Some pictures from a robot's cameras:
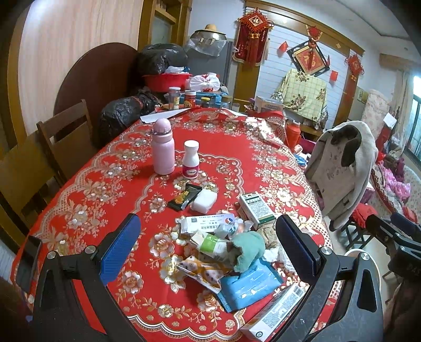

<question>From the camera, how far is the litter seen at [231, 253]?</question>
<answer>8.7 inches</answer>
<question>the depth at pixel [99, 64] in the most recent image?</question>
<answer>30.2 inches</answer>
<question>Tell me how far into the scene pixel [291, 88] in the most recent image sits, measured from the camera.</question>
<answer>87.1 inches</answer>
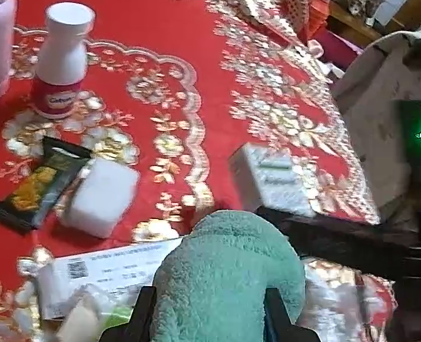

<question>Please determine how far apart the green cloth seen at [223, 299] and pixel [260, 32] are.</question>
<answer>25.3 inches</answer>
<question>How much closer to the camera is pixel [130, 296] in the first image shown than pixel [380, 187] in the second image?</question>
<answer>28.1 inches</answer>
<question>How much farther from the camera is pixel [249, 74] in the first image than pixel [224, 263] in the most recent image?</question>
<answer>85.8 inches</answer>
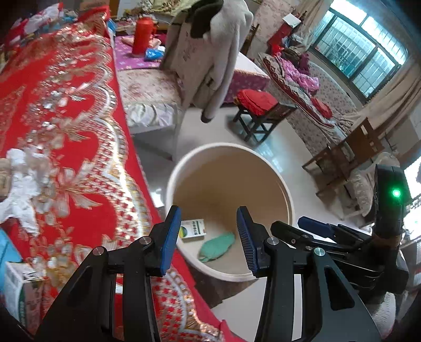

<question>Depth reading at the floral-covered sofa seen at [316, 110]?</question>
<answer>64.4 inches</answer>
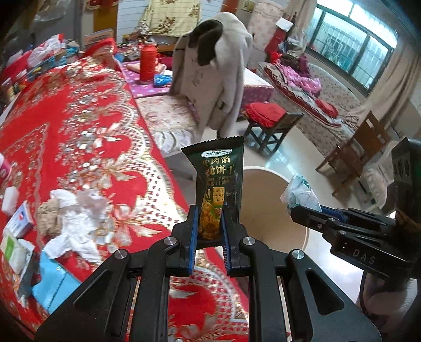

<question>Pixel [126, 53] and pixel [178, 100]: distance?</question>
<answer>64.7 inches</answer>
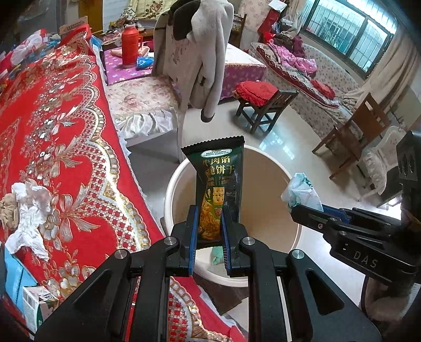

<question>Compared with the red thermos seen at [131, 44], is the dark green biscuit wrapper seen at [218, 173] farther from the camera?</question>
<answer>no</answer>
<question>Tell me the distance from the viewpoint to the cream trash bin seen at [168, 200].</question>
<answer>9.4 inches</answer>
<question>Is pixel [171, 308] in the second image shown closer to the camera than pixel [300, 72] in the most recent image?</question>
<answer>yes</answer>
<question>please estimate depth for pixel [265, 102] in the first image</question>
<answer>32.3 inches</answer>
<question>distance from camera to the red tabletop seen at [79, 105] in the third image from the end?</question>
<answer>7.9 inches</answer>
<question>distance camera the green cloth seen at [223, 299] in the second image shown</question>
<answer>4.0 inches</answer>
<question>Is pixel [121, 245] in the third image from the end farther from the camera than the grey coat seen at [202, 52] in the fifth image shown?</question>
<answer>no</answer>
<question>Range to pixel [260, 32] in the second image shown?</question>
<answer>25.9 inches</answer>
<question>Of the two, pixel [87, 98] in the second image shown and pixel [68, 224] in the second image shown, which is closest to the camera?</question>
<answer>pixel [68, 224] in the second image shown</answer>
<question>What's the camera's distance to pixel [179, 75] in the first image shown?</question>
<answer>46.3 inches</answer>
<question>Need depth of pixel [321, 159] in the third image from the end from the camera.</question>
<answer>66.0 inches</answer>
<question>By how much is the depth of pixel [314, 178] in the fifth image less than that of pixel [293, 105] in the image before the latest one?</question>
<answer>21.6 inches</answer>
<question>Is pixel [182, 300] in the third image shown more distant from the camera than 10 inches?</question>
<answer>no</answer>
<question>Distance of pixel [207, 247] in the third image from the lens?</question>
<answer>16.3 inches</answer>
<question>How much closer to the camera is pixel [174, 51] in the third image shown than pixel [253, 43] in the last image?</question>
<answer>43.1 inches</answer>
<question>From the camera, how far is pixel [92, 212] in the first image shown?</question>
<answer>13.0 inches</answer>
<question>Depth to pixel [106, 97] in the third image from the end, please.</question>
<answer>9.0 inches</answer>
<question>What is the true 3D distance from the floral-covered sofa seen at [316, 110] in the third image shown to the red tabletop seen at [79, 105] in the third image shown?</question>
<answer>88.8 inches</answer>
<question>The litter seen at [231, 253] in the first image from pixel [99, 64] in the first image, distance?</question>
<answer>52.1 inches</answer>
